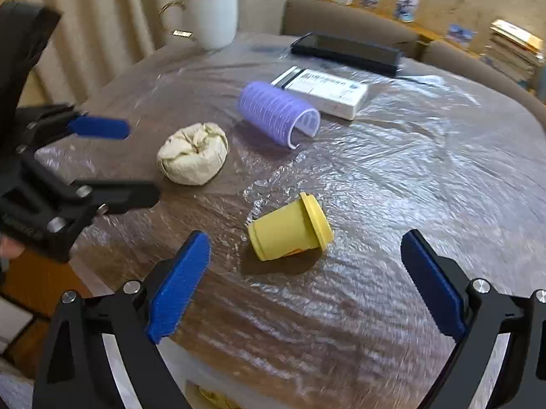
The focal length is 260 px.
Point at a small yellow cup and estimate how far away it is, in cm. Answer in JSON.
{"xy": [291, 230], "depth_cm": 14.1}
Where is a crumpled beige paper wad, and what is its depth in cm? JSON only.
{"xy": [192, 153], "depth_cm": 18.8}
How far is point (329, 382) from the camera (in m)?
0.104
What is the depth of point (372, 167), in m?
0.211
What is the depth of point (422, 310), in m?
0.130
